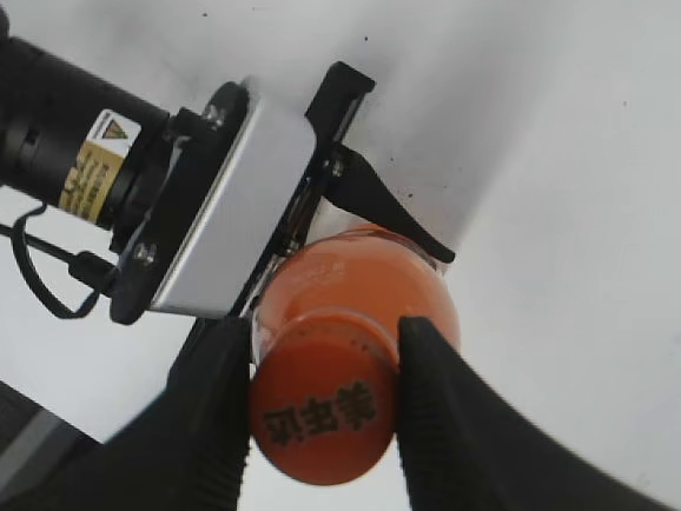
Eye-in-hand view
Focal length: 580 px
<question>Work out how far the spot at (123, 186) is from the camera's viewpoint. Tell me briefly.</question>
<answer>Its depth is about 217 millimetres.</answer>
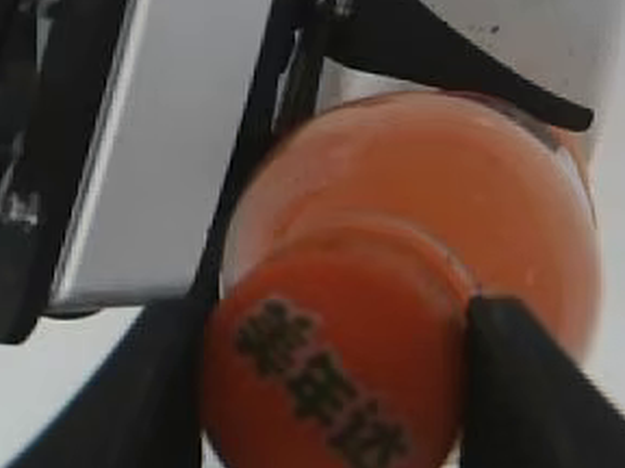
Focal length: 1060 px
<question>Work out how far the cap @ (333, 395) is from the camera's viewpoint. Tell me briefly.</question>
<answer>Its depth is about 110 millimetres.</answer>
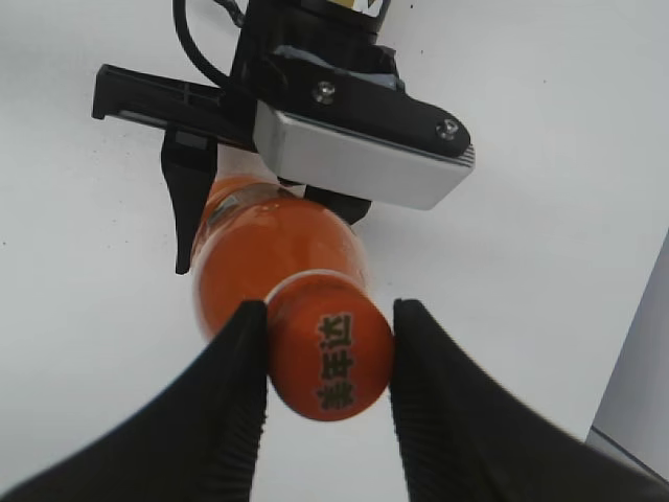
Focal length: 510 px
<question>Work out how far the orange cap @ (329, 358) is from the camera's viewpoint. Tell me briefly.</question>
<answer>Its depth is about 109 millimetres.</answer>
